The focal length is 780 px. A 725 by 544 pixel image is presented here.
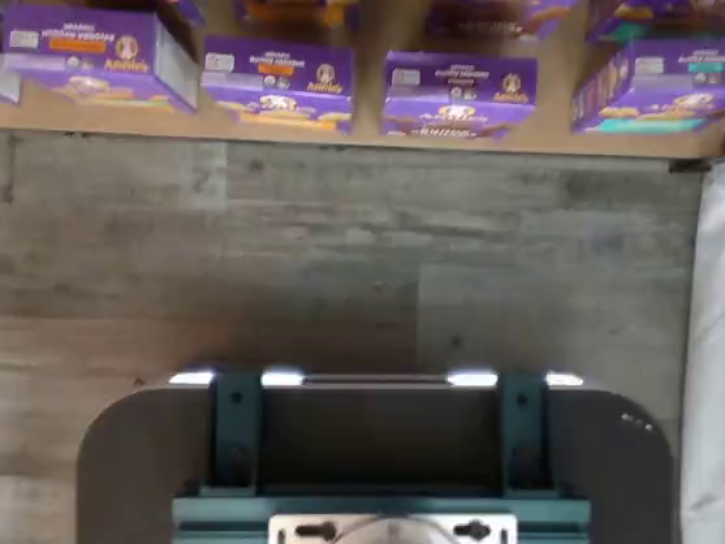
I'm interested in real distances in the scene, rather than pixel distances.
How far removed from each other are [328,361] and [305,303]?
0.258ft

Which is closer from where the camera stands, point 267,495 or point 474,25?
point 267,495

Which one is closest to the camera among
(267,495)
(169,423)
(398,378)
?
(267,495)

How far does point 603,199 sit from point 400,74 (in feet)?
1.292

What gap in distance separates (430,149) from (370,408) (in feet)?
1.404

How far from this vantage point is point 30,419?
99.3 cm

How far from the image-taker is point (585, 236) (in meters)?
0.993

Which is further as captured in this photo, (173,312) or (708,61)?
(173,312)

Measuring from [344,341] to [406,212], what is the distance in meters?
0.182

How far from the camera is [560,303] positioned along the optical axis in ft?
3.262

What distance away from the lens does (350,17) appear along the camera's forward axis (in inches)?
34.02

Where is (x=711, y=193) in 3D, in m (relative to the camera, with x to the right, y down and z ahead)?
(0.419, -0.094, 0.947)

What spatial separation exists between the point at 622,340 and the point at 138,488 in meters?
0.622

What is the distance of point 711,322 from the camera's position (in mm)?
943

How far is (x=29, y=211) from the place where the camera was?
0.988 meters

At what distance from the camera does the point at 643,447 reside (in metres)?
0.666

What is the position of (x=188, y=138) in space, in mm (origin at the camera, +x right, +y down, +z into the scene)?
(-218, -167, 984)

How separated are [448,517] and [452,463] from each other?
76 mm

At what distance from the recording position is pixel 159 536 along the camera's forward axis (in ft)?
2.177

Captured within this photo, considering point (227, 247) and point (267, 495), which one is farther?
point (227, 247)

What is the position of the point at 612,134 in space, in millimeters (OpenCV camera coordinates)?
(291, -159, 916)

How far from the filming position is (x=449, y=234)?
99.2 centimetres

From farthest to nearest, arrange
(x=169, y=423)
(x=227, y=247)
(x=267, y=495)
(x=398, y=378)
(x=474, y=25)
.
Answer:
(x=227, y=247), (x=474, y=25), (x=398, y=378), (x=169, y=423), (x=267, y=495)
